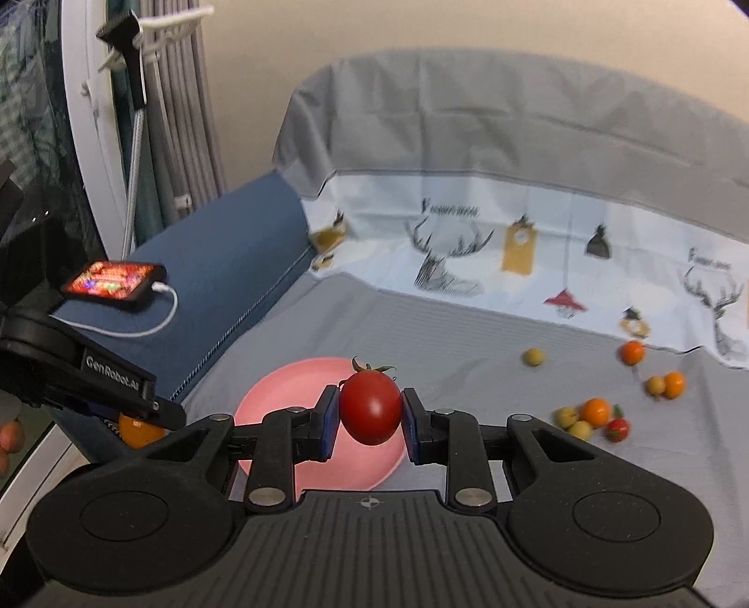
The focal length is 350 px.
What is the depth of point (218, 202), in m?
0.588
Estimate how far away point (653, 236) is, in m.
0.529
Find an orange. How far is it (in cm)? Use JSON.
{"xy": [138, 432], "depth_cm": 18.2}
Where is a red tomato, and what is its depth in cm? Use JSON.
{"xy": [370, 407], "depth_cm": 12.7}
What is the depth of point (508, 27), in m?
0.543
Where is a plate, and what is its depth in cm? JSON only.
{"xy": [290, 388], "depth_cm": 42.9}
